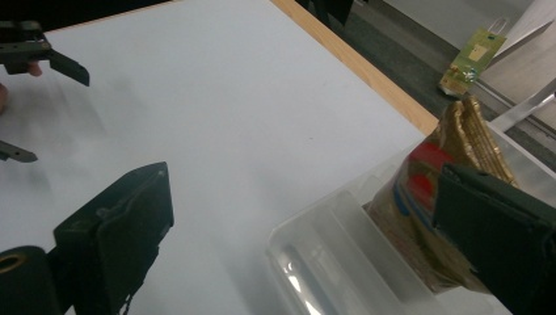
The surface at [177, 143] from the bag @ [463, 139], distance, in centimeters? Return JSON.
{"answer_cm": 28.7}

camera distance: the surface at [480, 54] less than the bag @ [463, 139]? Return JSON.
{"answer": false}

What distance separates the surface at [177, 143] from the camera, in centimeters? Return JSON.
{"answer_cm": 33.3}

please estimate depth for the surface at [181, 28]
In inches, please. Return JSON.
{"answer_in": 17.5}

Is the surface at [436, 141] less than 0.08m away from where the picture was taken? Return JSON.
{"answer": false}

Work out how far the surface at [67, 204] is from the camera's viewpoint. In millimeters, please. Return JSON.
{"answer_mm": 284}

